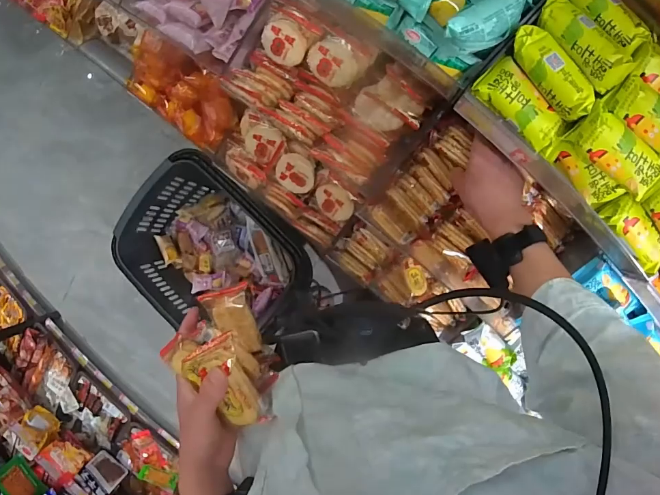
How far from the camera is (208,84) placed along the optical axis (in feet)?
2.54

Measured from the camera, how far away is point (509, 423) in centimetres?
24.8

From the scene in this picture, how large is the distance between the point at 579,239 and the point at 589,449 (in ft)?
1.69

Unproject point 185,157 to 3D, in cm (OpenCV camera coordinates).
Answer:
(-37.8, -24.0, 103.4)

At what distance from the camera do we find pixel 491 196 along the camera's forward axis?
47.2cm

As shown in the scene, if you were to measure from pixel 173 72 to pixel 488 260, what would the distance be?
717 mm

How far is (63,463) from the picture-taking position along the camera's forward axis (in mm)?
1060

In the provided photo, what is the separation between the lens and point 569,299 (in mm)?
370

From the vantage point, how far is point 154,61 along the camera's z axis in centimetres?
75.6

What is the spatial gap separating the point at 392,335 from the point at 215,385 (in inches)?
8.96

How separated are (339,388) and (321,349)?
4.92 inches

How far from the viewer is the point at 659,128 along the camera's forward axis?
0.30 meters

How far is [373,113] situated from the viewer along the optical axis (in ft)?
1.88

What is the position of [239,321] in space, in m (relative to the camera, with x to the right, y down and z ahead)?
(-0.092, 0.073, 0.415)

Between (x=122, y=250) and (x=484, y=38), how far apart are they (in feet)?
3.40

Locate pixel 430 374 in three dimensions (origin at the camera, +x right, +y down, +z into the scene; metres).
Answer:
(0.101, 0.128, 0.401)

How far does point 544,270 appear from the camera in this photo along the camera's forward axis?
0.42m
